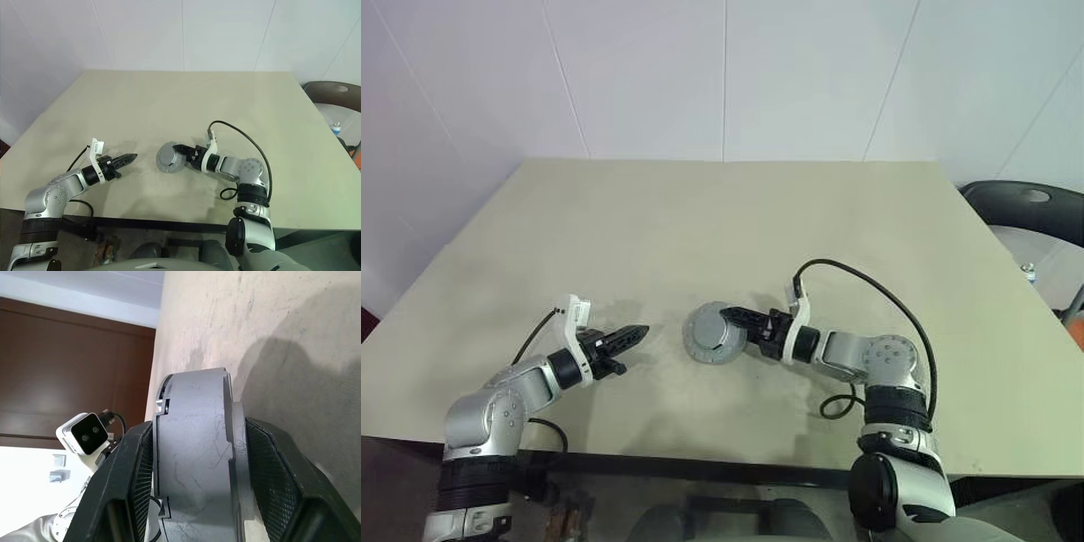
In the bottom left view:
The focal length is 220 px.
Q: Say which is nearer to the lens: the surface at column 200, row 348 or the motor housing @ column 194, row 457.
A: the motor housing @ column 194, row 457
Q: Of the surface at column 348, row 374 and the surface at column 253, row 334, which is a longer way from the camera?
A: The more distant is the surface at column 253, row 334.
Q: Any idea how far the surface at column 248, row 326 is from the motor housing @ column 194, row 457?
A: Around 10.1 centimeters, point to point.
Q: In this image, which is closer: the surface at column 305, row 389 or the surface at column 79, row 448?
A: Should be the surface at column 305, row 389.
Q: Based on this photo, what's the distance between the surface at column 253, row 334 and the surface at column 348, row 374?
A: About 7.3 centimeters.
Q: I need the actual distance from the surface at column 201, row 439 to the surface at column 305, row 389, not the on-screen one.
A: About 4.7 centimeters apart.
Q: How far is the surface at column 248, row 326 from where the picture was taken?
A: That's 14.3 centimeters.
